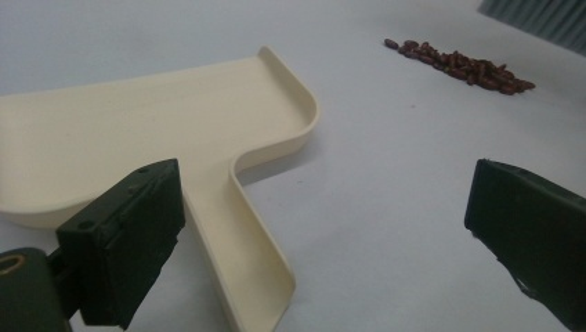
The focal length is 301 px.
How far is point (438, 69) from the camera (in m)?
0.287
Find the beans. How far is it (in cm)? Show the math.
Location: (459, 65)
Edges: (384, 45), (534, 88)
Size in the image = √((534 - 384)² + (88 - 45)²) = 156 px
Real size ≈ 15.2 cm
Depth = focal length · real size / size in the image = 301 · 15.2 / 156 = 29.3 cm
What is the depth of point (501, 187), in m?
0.076
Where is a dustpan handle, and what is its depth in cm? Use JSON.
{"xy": [238, 255], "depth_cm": 13.8}
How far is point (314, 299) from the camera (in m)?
0.131
